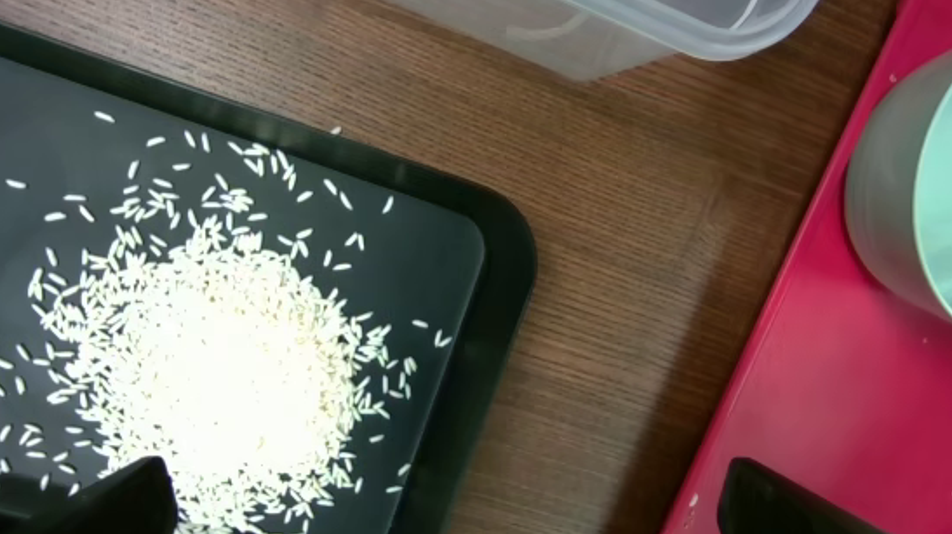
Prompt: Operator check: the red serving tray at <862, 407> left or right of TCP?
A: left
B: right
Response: B

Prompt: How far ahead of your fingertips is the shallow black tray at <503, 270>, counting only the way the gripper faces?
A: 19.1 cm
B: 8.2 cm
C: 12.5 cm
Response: C

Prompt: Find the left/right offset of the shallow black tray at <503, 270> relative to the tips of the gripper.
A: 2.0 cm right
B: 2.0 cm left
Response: A

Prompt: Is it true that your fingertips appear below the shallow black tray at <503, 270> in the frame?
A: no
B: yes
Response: B

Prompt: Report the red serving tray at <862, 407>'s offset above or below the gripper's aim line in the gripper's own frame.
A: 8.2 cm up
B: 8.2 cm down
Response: B

